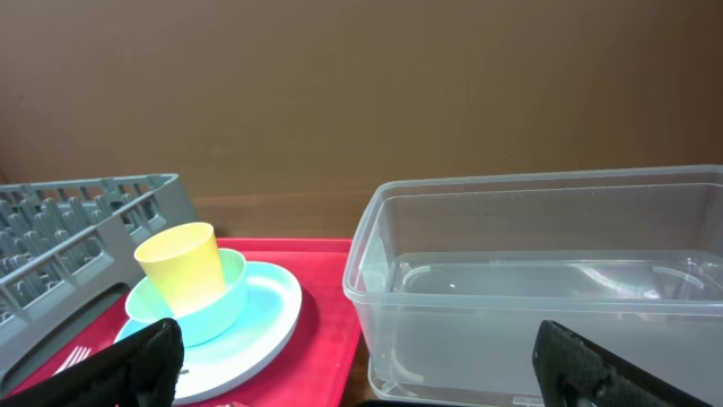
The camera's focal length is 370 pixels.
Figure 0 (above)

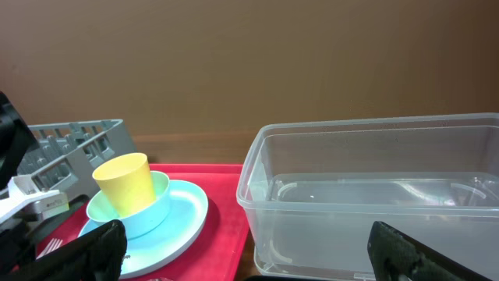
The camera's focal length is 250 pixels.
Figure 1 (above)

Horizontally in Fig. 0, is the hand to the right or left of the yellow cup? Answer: right
